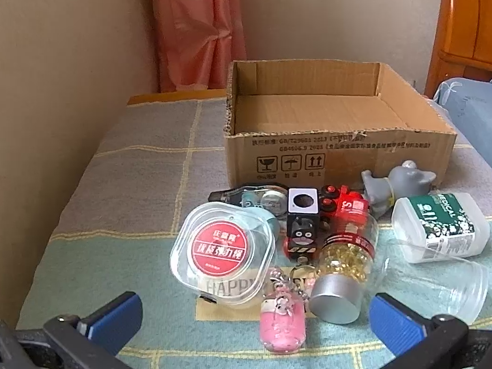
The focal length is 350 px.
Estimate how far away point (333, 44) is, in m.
1.10
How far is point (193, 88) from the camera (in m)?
0.85
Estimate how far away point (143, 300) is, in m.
0.27
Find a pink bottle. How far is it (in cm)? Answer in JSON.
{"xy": [282, 311], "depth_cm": 24.3}
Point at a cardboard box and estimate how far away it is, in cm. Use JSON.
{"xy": [275, 121], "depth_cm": 46.2}
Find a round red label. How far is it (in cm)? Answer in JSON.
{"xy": [220, 244], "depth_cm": 25.6}
